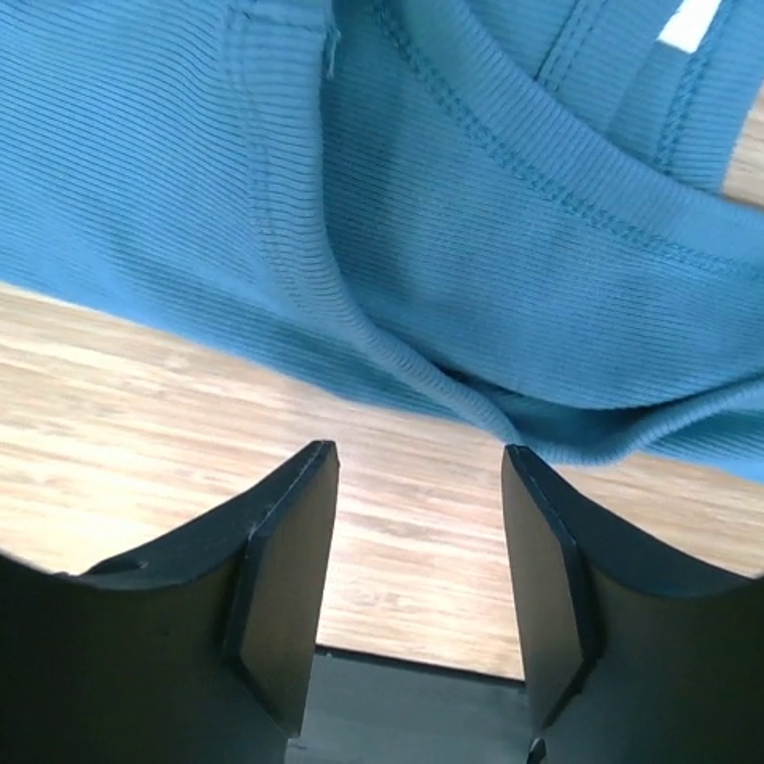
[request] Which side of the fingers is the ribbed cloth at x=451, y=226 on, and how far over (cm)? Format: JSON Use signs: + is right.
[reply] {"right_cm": 0.8}
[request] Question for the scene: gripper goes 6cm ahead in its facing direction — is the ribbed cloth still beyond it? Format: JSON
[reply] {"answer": false}
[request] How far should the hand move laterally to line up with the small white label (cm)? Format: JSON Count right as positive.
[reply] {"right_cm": 5.8}
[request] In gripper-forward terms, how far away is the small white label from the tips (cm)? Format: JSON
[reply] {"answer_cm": 6.0}
